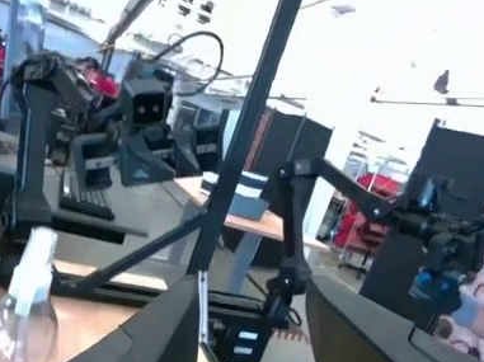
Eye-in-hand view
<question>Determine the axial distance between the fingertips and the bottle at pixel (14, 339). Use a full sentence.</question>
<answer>The remaining forward travel before the fingers are even with the bottle at pixel (14, 339) is 19.2 centimetres.</answer>
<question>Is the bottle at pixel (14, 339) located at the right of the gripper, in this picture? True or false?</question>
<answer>False</answer>
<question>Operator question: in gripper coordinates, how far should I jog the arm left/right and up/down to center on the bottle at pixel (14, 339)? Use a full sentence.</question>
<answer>To center the bottle at pixel (14, 339) on the tool axis, the gripper moves 18.1 centimetres left and 15.5 centimetres down.</answer>
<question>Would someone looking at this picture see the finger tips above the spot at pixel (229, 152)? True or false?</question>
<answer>False.</answer>
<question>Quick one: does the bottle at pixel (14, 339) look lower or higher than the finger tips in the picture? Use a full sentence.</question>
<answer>In the picture, the bottle at pixel (14, 339) appears lower than the finger tips.</answer>
